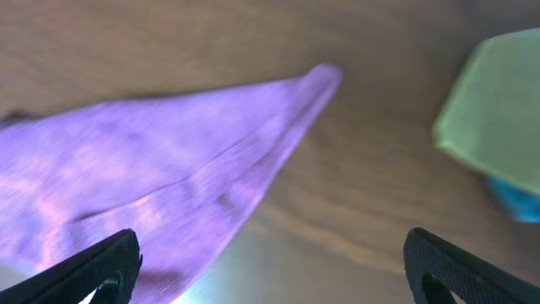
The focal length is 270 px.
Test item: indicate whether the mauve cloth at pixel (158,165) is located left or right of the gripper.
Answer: left
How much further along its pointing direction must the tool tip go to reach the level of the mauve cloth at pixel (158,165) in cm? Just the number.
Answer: 14.5
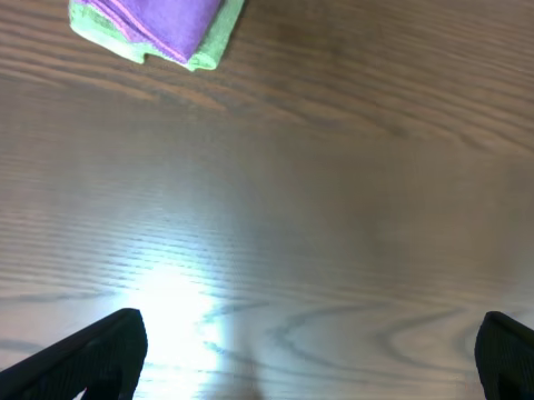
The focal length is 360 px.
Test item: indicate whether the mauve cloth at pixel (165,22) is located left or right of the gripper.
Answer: left
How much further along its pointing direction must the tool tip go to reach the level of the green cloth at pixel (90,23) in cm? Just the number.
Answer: 22.5
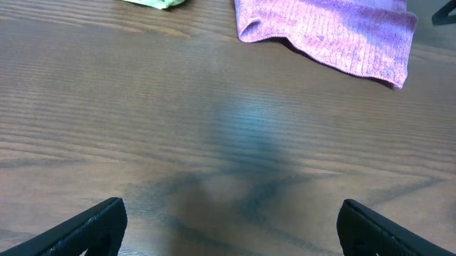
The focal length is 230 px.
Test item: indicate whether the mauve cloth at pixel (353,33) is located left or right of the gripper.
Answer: right
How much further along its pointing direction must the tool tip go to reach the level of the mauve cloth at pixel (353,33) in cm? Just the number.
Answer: 28.3
